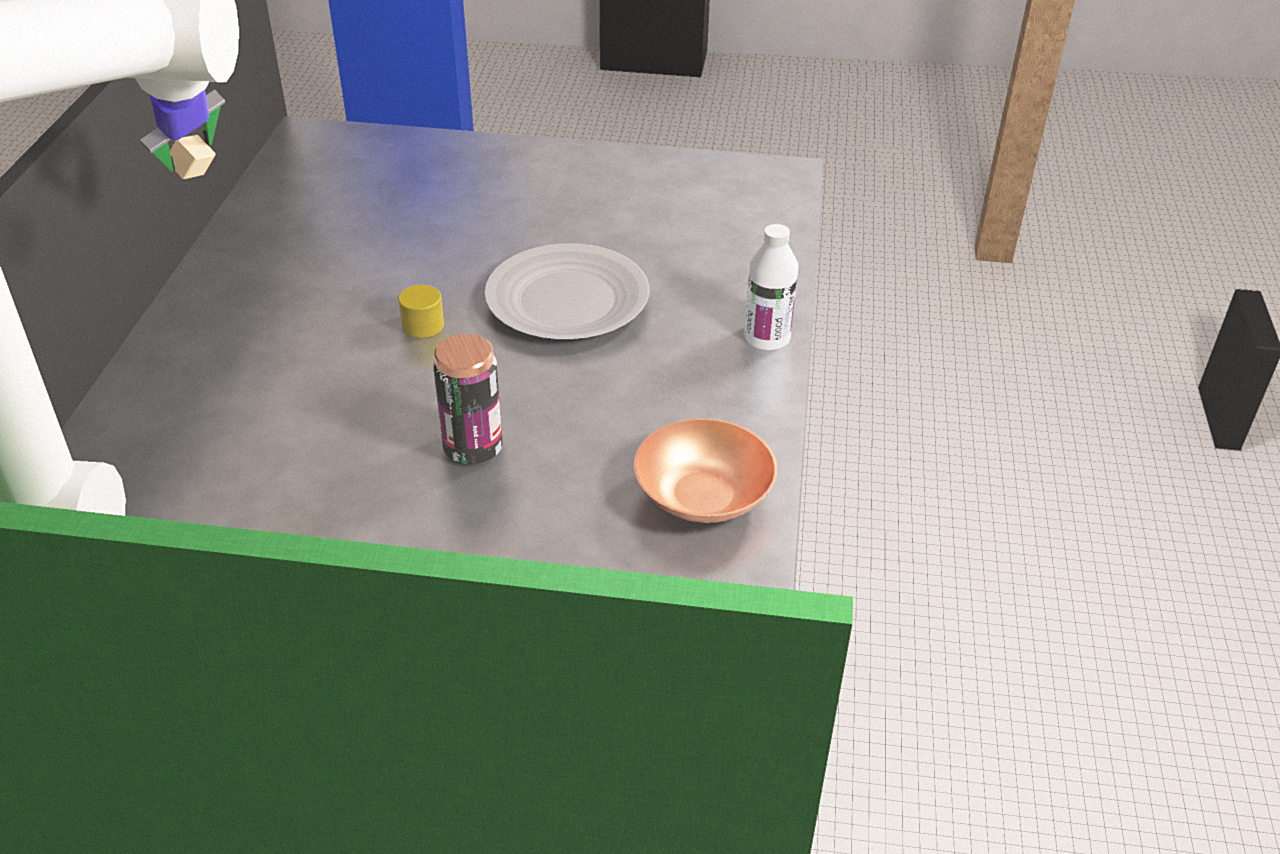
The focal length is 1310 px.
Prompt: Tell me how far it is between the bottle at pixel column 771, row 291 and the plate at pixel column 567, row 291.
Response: About 0.30 metres

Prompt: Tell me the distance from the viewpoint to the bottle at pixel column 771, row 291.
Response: About 1.62 metres

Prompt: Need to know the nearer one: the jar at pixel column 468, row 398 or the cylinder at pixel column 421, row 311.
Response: The jar

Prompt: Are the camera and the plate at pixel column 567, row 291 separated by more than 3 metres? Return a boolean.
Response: False

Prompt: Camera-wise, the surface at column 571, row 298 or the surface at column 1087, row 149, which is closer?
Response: The surface at column 571, row 298

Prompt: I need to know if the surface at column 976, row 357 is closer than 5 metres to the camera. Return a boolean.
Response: True

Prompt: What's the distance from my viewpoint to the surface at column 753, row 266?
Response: About 1.62 metres

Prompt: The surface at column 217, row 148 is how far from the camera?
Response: About 1.89 metres

